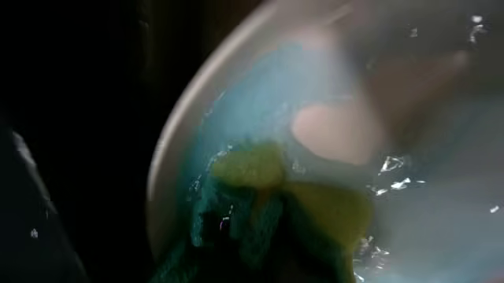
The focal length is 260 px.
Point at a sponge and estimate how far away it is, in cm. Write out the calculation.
Pixel: (264, 170)
Opposite edges: (211, 175), (283, 163)
Size in the image = √((283 - 211)² + (175 - 163)²) = 73 px
True size ≈ 2.8 cm
Distance = focal length · true size / size in the image = 260 · 2.8 / 73 = 10.0 cm
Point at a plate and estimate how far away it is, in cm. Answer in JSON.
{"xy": [425, 205], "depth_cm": 11.1}
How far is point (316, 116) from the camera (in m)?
0.096
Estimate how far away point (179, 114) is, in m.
0.083
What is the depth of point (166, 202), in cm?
9.6
